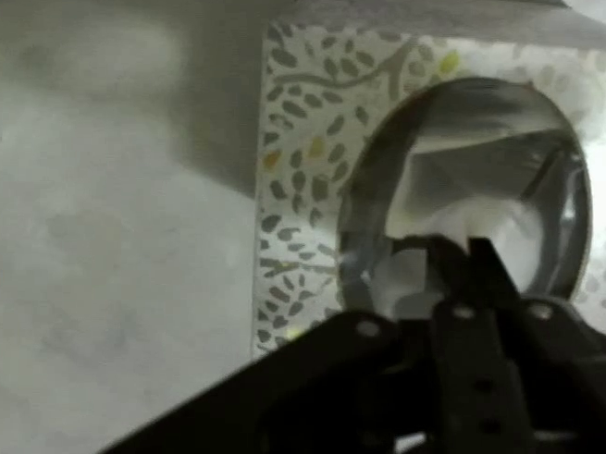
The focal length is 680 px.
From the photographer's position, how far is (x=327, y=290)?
192mm

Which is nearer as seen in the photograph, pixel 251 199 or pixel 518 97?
pixel 518 97

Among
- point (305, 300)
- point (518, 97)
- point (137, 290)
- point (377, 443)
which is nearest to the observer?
point (377, 443)

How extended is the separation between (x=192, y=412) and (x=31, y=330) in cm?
30.6

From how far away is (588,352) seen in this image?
0.11 m

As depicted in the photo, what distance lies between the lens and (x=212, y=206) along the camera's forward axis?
0.33 m

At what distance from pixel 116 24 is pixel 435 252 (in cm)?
20.6

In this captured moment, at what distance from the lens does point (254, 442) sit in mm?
94

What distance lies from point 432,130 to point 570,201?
4.1 centimetres

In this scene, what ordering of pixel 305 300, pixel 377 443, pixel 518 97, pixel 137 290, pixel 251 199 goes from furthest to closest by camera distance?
pixel 137 290, pixel 251 199, pixel 305 300, pixel 518 97, pixel 377 443

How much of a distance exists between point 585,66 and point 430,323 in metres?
0.08

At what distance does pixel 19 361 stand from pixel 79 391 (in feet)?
0.12

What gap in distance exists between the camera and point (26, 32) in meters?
0.31

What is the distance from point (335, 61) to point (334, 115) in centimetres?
1.4

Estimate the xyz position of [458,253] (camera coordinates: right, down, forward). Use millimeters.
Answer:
(36, 6, 155)

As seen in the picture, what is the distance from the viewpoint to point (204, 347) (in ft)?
1.20

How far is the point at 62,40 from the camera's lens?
30.9cm

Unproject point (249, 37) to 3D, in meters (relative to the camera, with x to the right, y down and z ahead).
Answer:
(-0.023, -0.084, 0.298)

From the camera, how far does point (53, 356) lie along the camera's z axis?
38.0 centimetres

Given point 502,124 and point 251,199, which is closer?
point 502,124

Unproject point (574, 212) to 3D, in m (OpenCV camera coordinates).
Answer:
(0.071, -0.004, 0.175)

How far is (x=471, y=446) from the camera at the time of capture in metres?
0.08

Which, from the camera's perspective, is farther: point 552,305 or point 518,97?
point 518,97
